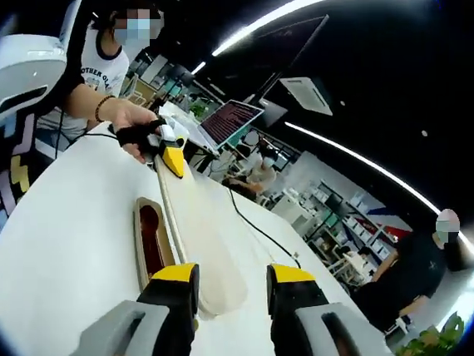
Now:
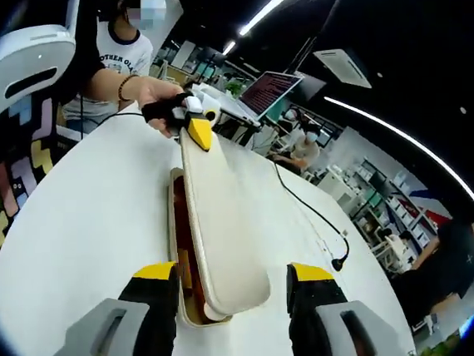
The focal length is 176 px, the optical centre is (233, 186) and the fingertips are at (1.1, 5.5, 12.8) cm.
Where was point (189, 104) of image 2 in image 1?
[163, 132]
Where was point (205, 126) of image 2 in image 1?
[179, 155]
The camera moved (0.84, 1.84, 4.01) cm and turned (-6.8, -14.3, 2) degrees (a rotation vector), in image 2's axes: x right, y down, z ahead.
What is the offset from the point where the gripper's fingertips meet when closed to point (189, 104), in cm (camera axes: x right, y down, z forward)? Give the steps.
In image 1: (163, 132)
Lens distortion: too large to triangulate
Estimated depth ≈ 23.2 cm
Right of the camera ≈ -6.5 cm
Down from the camera ≈ -12.0 cm
Offset = (right, down, depth) − fingertips = (-6.5, -12.0, 23.2) − (1.1, 5.5, 12.8) = (-7.6, -17.5, 10.4) cm
Between the fingers? no
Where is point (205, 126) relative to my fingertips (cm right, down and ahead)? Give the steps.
In image 1: (179, 155)
Lens distortion: too large to triangulate
Estimated depth ≈ 22.5 cm
Right of the camera ≈ -3.8 cm
Down from the camera ≈ -8.0 cm
Offset = (right, down, depth) − fingertips = (-3.8, -8.0, 22.5) − (1.1, 5.5, 12.8) = (-4.9, -13.5, 9.7) cm
Between the fingers? no
